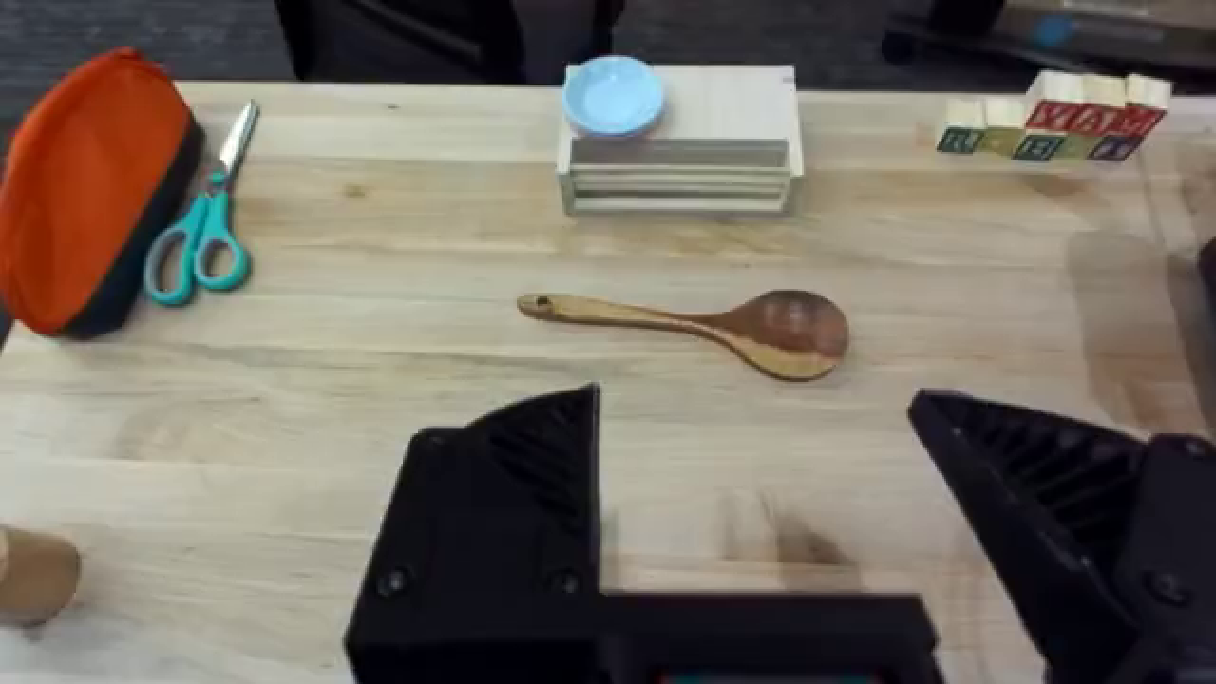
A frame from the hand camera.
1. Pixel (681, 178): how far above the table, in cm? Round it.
Its height is 3 cm.
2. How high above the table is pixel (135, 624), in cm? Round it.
It's 0 cm up.
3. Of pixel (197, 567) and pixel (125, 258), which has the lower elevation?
It's pixel (197, 567).
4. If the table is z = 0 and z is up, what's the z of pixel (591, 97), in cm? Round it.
It's 6 cm up.
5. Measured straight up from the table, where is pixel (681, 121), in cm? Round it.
Its height is 5 cm.
